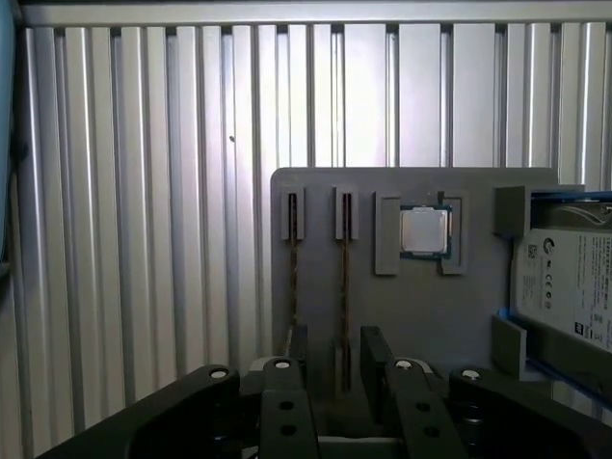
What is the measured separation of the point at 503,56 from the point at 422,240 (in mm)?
147

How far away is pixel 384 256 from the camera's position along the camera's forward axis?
263mm

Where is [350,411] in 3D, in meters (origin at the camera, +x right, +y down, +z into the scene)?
(0.033, 0.133, 0.276)

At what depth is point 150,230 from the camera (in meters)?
0.279

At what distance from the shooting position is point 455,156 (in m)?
0.275

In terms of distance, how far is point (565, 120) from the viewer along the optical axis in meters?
0.275

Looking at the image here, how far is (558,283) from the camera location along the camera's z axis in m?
0.219

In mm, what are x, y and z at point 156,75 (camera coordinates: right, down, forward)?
(-107, -110, 273)

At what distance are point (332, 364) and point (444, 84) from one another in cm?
21.7

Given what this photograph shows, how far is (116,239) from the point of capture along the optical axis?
0.913 ft

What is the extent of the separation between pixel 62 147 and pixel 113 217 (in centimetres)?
6.3

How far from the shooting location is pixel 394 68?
0.273 m

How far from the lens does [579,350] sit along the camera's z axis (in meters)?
0.203

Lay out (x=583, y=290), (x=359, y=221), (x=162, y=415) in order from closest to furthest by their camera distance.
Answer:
1. (x=162, y=415)
2. (x=583, y=290)
3. (x=359, y=221)

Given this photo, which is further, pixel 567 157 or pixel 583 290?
pixel 567 157

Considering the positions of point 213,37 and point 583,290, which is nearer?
point 583,290

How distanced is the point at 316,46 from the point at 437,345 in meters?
0.232

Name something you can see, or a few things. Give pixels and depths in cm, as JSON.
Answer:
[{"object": "bare processor chip", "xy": [425, 232], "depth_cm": 26.2}, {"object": "grey parts holder", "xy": [423, 308], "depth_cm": 27.4}, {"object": "silver-labelled hard drive", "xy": [571, 287], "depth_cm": 20.9}]
